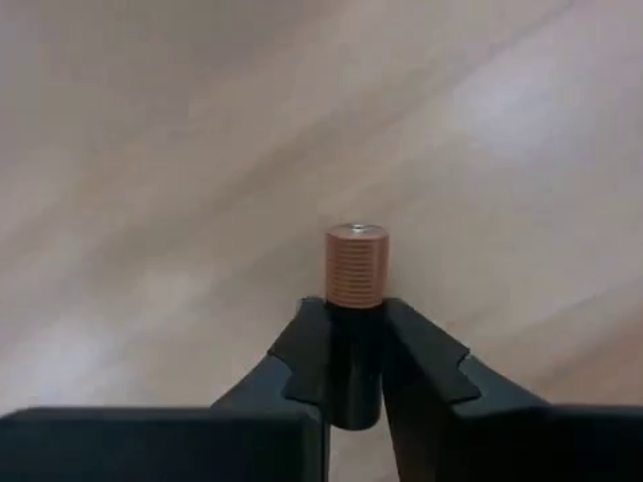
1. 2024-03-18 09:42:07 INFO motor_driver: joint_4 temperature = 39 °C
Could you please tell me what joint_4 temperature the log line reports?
The log line reports a joint_4 temperature of 39 °C.
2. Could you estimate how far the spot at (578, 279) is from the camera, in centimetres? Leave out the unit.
12.2
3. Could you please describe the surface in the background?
A pale, wood-like surface.
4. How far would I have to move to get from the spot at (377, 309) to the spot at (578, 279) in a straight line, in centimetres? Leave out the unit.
6.5
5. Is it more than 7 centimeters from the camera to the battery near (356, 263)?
Yes
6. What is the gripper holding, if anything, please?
A small copper-and-black cylinder, resembling a battery.
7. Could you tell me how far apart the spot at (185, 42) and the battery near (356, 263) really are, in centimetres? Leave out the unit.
6.8
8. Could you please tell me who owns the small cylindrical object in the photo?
I'm sorry, but the photo can't show who owns it.
